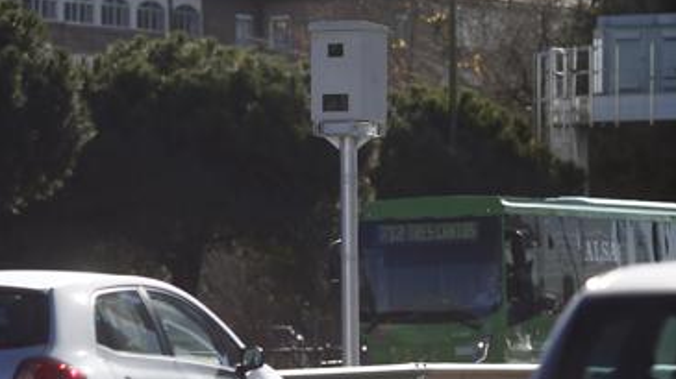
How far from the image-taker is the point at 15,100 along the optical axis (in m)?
51.9

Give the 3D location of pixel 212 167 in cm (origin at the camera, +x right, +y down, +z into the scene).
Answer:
(-291, -51, 5934)

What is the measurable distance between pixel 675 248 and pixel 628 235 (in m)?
2.28

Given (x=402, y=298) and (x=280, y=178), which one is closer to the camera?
(x=402, y=298)

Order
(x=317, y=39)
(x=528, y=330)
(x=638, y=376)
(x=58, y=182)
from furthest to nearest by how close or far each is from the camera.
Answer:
(x=58, y=182)
(x=528, y=330)
(x=317, y=39)
(x=638, y=376)

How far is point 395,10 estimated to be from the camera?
79.5m

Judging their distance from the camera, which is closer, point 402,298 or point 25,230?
point 402,298

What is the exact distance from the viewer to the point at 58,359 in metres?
13.2

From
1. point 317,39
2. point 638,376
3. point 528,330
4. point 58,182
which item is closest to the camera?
point 638,376

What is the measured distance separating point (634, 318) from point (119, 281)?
24.0ft

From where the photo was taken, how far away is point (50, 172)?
53.0 meters

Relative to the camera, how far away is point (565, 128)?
60.8 metres

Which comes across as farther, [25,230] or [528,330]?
[25,230]

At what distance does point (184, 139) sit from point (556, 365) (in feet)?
173

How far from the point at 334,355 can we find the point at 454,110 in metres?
7.56

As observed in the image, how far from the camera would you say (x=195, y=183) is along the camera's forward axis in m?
58.9

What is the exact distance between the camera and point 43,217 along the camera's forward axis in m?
57.6

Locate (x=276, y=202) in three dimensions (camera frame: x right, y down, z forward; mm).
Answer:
(-1426, 302, 60020)

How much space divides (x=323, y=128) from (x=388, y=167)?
38.8 meters

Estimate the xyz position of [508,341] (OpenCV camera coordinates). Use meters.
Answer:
(2.47, 2.20, 37.35)

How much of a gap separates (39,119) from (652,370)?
151ft

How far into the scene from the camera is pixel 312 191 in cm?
6039

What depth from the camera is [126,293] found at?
1426 cm
